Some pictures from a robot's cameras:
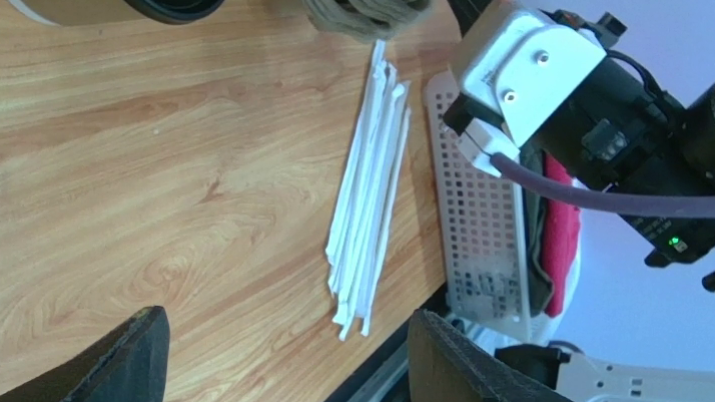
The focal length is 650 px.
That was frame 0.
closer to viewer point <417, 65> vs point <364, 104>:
Point <364, 104>
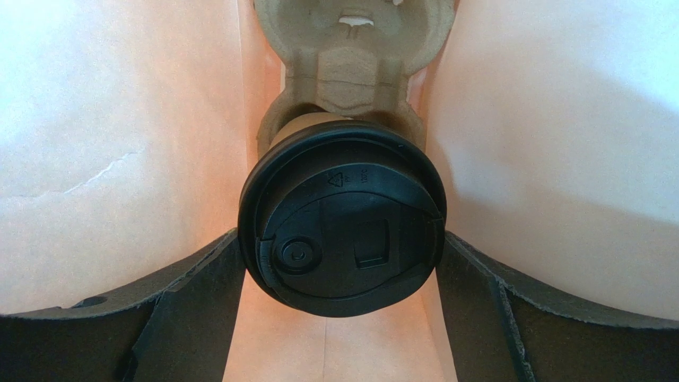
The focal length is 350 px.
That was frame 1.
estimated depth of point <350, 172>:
5 inches
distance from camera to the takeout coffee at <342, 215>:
5 inches
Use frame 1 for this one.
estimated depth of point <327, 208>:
5 inches
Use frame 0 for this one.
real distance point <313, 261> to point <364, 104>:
6 inches
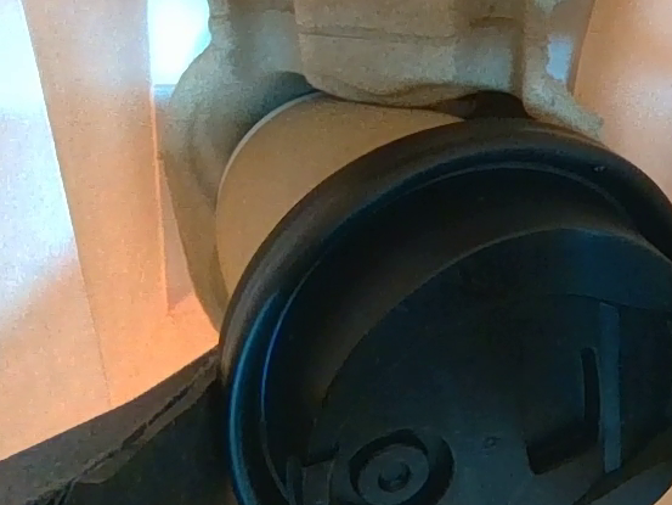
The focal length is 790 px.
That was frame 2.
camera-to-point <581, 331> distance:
5 inches
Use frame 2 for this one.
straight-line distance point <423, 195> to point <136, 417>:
2 inches
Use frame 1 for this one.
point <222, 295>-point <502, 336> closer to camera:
Point <502, 336>
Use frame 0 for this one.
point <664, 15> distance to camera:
31 inches
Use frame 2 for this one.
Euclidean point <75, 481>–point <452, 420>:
2 inches
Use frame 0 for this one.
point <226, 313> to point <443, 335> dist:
13 inches
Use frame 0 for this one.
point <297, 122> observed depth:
20 inches
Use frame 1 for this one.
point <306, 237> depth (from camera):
5 inches
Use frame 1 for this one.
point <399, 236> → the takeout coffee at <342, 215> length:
1 inch
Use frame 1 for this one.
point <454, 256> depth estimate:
5 inches
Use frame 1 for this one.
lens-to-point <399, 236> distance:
5 inches
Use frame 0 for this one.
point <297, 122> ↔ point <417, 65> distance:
9 inches
